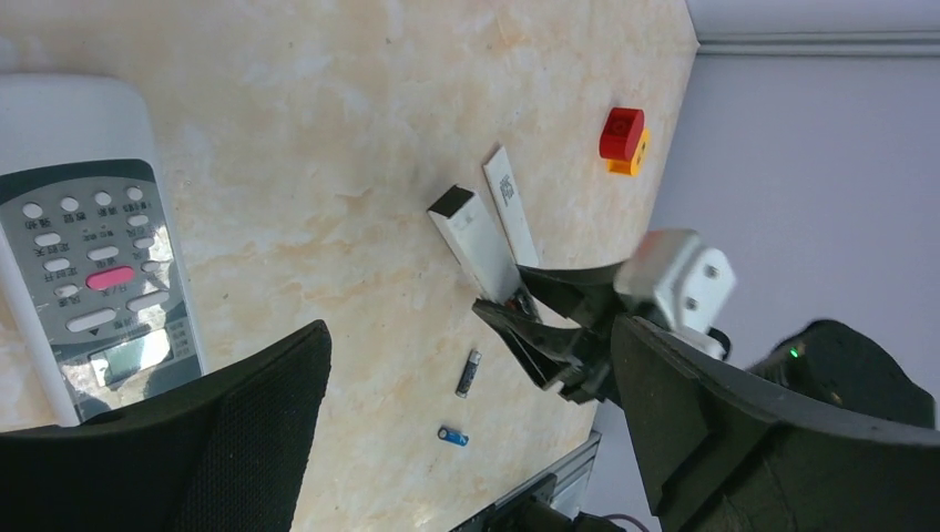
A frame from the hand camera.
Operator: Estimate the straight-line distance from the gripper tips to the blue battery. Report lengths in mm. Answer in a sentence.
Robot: Measured from the fingertips, the blue battery is 309 millimetres away.
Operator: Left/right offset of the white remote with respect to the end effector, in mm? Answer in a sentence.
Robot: Laterally, the white remote lies away from the gripper tips by 138 millimetres to the left.
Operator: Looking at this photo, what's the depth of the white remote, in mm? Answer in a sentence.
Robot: Relative to the camera, the white remote sits at a depth of 169 millimetres.
